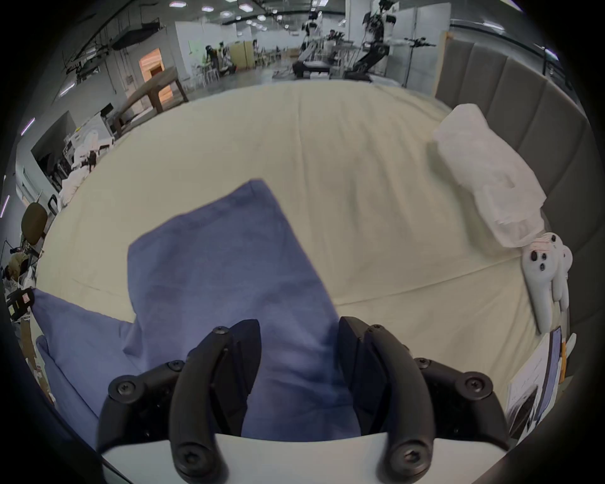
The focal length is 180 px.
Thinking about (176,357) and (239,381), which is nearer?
(239,381)

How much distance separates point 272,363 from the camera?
0.097 metres

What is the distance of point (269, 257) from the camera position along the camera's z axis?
13.5cm

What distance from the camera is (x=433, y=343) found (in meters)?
0.095

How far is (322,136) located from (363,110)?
6.50 inches

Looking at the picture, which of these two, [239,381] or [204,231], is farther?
[204,231]

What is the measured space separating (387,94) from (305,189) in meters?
0.539

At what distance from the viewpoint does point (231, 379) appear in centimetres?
6.5

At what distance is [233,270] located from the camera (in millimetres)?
131

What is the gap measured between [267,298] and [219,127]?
0.332 meters

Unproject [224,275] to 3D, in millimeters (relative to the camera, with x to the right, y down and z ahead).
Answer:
(-61, 26, 128)

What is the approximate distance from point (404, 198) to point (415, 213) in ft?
0.069

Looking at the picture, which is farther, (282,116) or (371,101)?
(371,101)

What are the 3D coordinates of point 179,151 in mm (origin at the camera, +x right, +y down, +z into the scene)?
(-221, -162, 243)

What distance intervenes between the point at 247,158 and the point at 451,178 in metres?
0.279

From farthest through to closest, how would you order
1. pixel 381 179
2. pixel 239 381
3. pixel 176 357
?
pixel 381 179
pixel 176 357
pixel 239 381

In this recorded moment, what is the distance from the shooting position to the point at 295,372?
94 millimetres

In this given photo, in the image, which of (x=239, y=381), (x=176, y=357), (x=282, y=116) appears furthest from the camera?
(x=282, y=116)

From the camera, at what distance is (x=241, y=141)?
9.12 inches

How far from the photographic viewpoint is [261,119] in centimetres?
27.3

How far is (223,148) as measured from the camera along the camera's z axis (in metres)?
0.225

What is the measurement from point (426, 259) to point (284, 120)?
299 millimetres

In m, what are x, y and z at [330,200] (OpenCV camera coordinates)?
(0.026, -0.039, 0.163)
